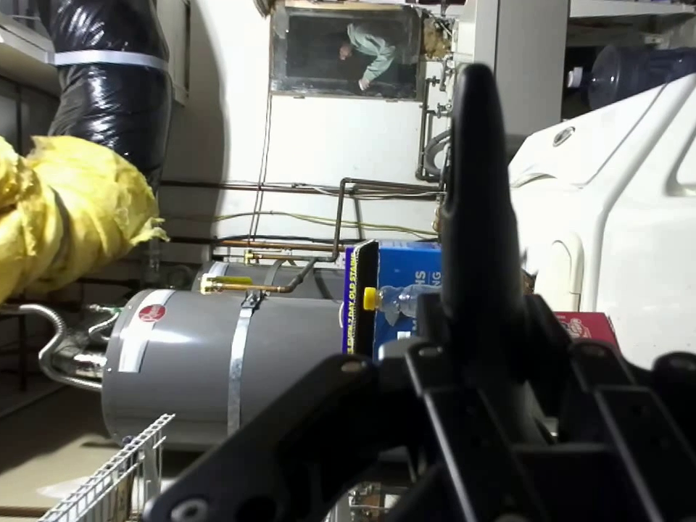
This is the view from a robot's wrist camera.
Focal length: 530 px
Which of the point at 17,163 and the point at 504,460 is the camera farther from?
Farther: the point at 17,163
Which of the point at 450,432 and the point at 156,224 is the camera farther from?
Farther: the point at 156,224
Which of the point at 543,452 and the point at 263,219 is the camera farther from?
Farther: the point at 263,219
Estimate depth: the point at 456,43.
Depth: 2.4 m.
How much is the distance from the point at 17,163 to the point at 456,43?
Best guess: 1.8 m.
